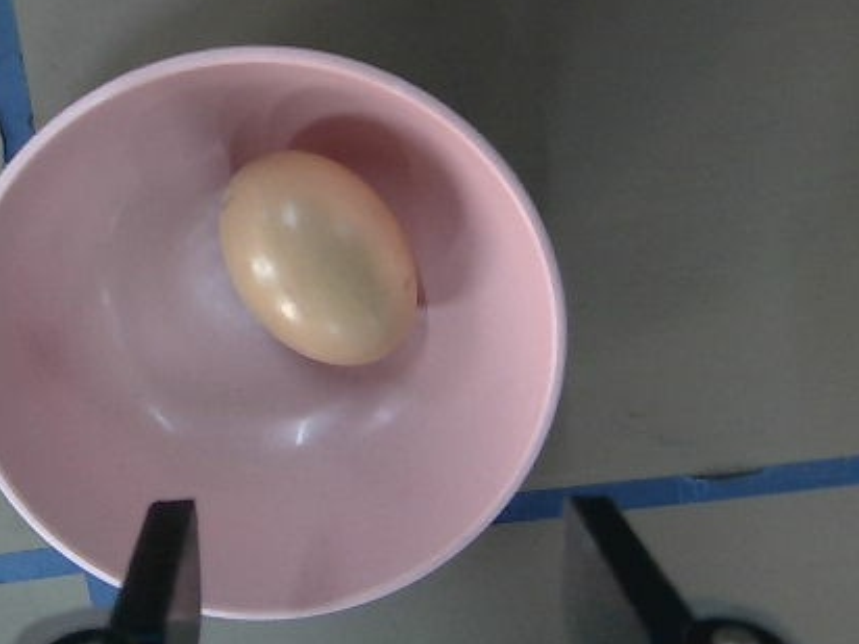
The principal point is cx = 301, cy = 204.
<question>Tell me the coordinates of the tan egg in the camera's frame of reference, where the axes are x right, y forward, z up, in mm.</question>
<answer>(4, 228, -13)</answer>
